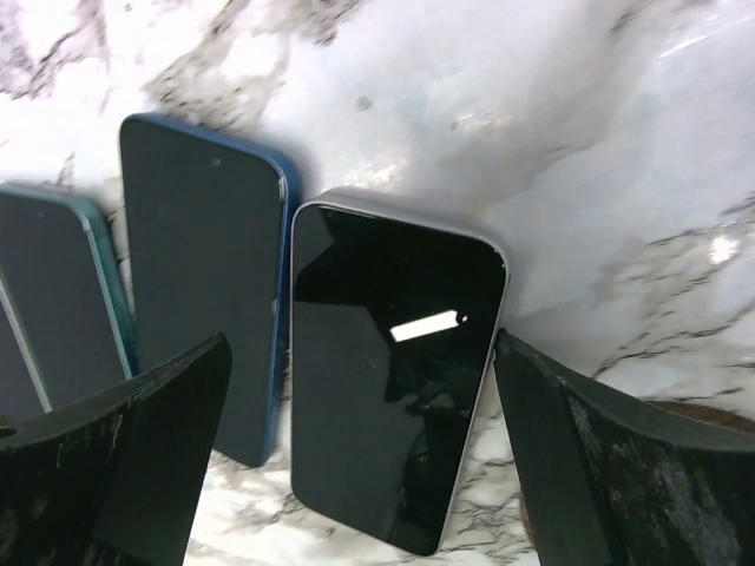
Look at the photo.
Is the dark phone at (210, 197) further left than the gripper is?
Yes

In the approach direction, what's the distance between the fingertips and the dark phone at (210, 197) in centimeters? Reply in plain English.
Along where the gripper points, the separation between its tips and the dark phone at (210, 197) is 4.4 centimeters.

